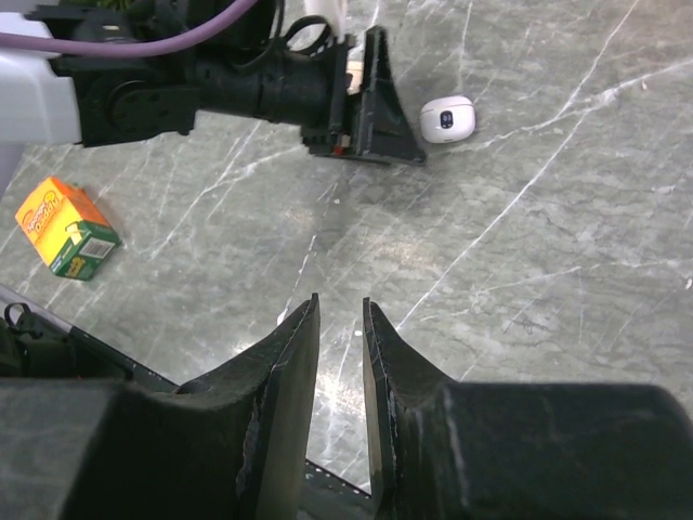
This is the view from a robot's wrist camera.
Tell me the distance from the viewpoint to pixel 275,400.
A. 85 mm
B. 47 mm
A
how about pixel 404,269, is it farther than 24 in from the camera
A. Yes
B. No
B
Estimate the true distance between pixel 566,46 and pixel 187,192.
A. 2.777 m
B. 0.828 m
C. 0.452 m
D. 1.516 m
C
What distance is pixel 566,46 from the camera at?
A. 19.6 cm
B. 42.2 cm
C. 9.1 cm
B
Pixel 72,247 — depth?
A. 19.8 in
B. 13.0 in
A
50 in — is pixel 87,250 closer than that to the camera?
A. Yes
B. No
A
